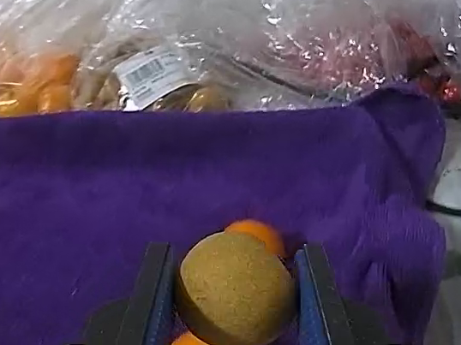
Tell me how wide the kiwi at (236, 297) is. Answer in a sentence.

Edge to edge, the kiwi at (236, 297) spans 26mm.

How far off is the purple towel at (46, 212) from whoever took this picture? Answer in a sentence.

The estimated depth of the purple towel at (46, 212) from the camera is 288mm.

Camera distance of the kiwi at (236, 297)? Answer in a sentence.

The distance between the camera and the kiwi at (236, 297) comes out to 103mm.

